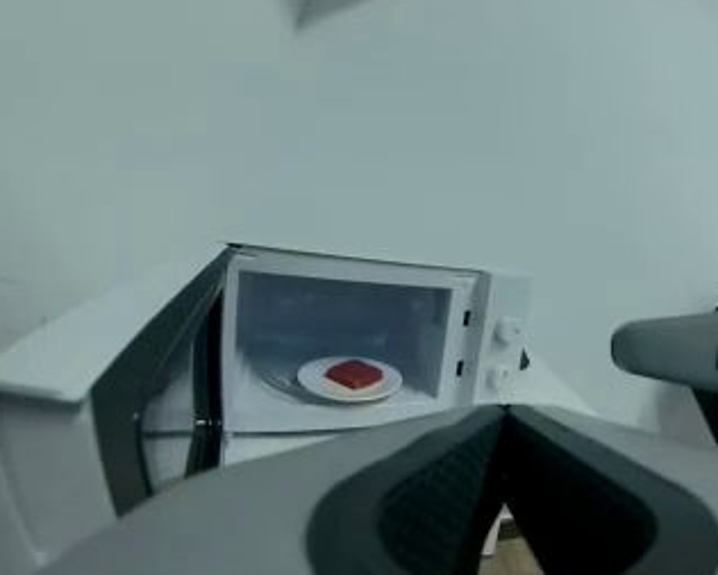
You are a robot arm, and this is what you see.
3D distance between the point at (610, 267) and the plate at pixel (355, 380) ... 0.895 m
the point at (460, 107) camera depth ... 0.870 m
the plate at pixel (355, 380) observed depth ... 0.517 m
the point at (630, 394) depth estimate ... 0.946 m
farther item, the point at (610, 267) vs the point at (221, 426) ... The point at (610, 267)
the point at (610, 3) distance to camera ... 0.751 m
